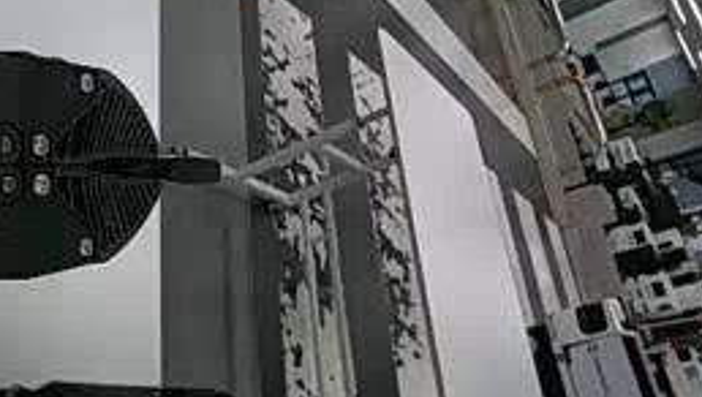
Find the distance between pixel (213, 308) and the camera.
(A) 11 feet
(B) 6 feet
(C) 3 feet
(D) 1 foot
B
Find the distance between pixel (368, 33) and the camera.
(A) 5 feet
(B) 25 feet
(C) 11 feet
C
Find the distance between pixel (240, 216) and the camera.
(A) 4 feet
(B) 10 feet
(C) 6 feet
C
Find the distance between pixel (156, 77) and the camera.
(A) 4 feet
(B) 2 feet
B
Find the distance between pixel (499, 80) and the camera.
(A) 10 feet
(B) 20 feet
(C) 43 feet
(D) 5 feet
B
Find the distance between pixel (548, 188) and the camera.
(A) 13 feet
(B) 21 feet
B
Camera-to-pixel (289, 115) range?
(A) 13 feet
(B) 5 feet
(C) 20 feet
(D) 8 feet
D
